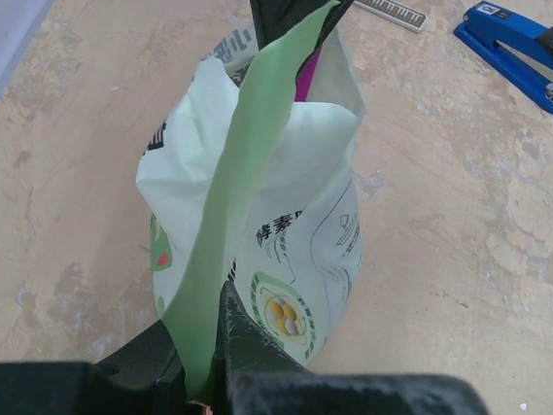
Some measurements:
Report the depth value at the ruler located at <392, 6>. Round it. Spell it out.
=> fifty-three centimetres
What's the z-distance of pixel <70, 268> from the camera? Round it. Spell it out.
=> forty centimetres
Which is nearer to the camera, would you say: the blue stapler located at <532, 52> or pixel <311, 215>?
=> pixel <311, 215>
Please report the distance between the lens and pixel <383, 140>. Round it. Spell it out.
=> forty-six centimetres
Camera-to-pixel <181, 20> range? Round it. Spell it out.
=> fifty-three centimetres
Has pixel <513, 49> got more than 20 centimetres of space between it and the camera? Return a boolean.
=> true
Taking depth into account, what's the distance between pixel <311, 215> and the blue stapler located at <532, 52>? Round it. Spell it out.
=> thirty-six centimetres
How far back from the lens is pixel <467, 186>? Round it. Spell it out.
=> forty-four centimetres
